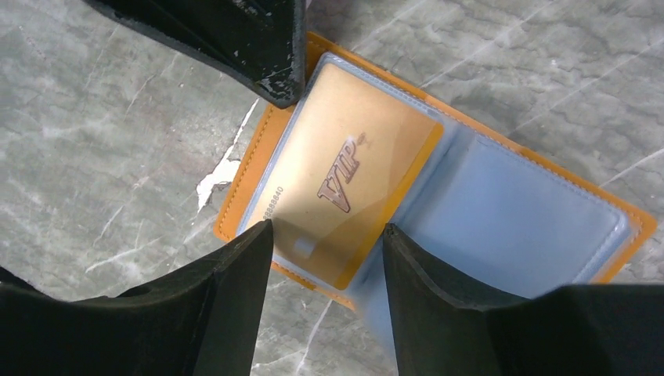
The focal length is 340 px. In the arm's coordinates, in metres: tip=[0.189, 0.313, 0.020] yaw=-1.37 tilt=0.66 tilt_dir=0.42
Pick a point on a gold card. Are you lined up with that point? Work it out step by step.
Gold card: at (362, 139)
Where the gripper would land if it went straight down: (325, 229)
Error right in the picture: about 0.016 m
Error up in the picture: about 0.039 m
Picture right, in the arm's axes = (cos(yaw), sin(yaw)) = (cos(-1.37), sin(-1.37)) = (0.199, -0.980)
Picture up, in the arm's axes = (-sin(yaw), cos(yaw)) = (0.980, 0.199)
Move = error right * picture right + error up * picture up = 0.016 * (0.199, -0.980) + 0.039 * (0.980, 0.199) = (0.041, -0.008) m
Target = tip + move = (0.189, 0.313) + (0.041, -0.008) = (0.230, 0.305) m
Distance to move = sqrt(0.041^2 + (-0.008)^2) = 0.042 m
Lined up (within 0.02 m)? 0.042 >= 0.02, so no
